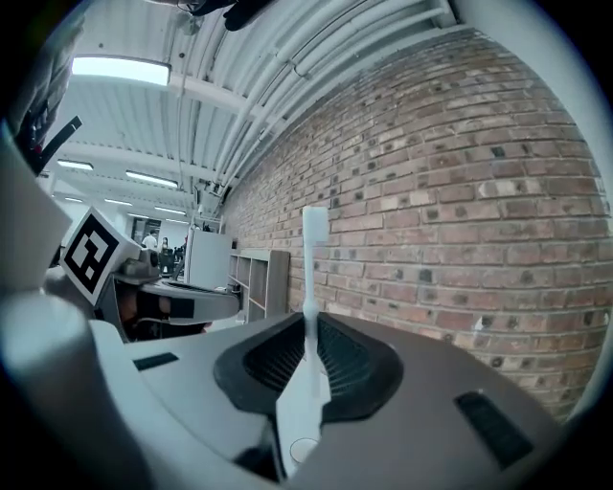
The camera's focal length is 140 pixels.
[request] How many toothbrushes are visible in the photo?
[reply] There is one toothbrush visible.
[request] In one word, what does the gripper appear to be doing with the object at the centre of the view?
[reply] Holding
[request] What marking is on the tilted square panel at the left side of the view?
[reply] A black-and-white square fiducial pattern
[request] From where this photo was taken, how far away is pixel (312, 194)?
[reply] 75 centimeters.
